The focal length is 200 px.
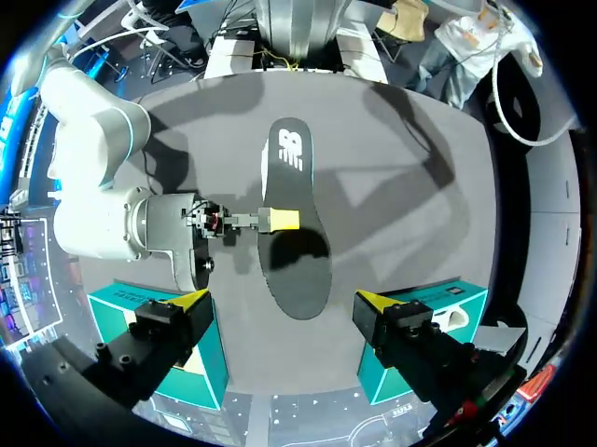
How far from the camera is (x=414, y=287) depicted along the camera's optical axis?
464mm

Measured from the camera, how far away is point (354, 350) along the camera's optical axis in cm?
46.0

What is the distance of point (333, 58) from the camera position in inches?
26.06

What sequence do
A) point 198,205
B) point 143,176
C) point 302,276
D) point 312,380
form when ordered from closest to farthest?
point 198,205 → point 302,276 → point 143,176 → point 312,380

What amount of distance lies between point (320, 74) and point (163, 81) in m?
1.61

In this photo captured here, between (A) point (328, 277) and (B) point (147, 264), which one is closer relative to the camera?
(A) point (328, 277)

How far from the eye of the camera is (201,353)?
30.8 cm

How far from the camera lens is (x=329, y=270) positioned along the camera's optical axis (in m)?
0.24

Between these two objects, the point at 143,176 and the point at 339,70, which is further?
the point at 339,70

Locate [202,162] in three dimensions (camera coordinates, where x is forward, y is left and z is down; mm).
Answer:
(429, 215, -147)

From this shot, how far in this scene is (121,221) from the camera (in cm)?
16.5

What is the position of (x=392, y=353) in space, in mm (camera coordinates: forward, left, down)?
(61, -42, 55)

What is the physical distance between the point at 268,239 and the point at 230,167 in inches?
10.95

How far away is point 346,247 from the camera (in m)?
0.45

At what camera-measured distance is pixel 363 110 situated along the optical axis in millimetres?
441

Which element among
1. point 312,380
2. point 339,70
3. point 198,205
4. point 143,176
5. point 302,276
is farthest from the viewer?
point 339,70

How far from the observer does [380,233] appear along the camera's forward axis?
454 millimetres

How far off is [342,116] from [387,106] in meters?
0.15

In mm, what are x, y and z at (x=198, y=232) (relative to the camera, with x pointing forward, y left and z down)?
(198, 102, 10)

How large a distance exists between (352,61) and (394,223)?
76.1cm

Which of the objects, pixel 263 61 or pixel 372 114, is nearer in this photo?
pixel 372 114

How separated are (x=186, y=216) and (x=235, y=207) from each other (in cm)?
26.0

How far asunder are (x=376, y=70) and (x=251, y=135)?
0.74m
